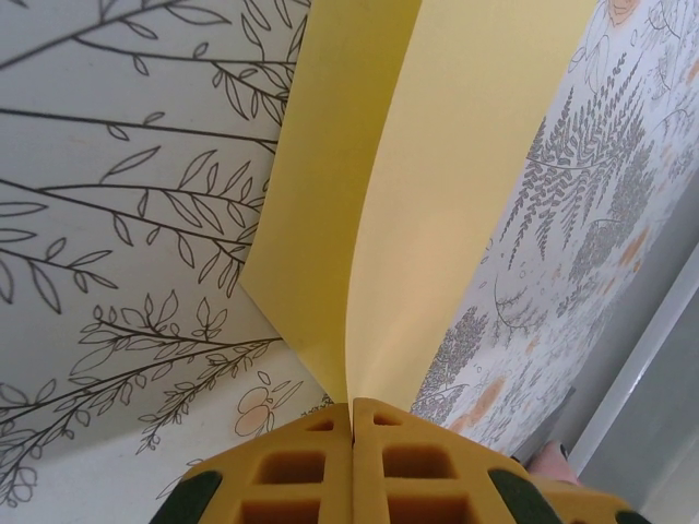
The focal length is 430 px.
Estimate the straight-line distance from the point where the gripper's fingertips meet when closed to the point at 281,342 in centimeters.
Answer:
2.6

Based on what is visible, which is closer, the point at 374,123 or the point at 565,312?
the point at 374,123

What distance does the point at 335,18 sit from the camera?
0.227ft

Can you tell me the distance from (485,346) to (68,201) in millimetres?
207

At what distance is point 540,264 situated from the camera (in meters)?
0.225

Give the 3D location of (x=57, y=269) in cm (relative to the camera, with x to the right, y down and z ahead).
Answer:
(-4.1, 0.1, 6.1)

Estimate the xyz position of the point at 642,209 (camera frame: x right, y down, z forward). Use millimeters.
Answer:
(254, -45, 363)

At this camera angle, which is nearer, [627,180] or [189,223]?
[189,223]

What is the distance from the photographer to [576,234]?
0.816 feet

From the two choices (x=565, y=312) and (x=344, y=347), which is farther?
(x=565, y=312)

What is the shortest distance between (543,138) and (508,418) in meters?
0.285

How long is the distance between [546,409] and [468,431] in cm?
30.3

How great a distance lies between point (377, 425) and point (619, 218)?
0.314m

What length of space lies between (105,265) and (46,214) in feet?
0.038

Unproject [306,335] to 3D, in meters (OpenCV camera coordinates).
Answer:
(-0.008, 0.015, 0.088)

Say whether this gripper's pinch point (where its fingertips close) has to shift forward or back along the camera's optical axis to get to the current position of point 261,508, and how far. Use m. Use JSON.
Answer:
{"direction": "back", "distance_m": 0.034}

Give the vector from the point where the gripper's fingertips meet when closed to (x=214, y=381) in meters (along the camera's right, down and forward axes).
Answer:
(-0.031, -0.009, 0.001)

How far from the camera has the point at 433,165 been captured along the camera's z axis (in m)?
0.100

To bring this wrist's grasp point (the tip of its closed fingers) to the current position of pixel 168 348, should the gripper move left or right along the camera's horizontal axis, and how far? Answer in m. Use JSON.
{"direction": "left", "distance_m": 0.035}

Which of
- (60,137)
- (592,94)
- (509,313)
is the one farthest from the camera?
(509,313)

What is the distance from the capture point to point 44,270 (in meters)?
0.060

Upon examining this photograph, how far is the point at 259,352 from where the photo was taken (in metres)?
0.100

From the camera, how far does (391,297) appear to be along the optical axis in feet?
0.350

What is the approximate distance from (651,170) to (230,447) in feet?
1.153

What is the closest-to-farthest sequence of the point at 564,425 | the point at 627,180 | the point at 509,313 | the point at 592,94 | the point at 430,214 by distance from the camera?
the point at 430,214 → the point at 592,94 → the point at 509,313 → the point at 627,180 → the point at 564,425

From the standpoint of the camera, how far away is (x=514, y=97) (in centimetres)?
12.0

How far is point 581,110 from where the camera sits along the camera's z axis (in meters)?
0.170
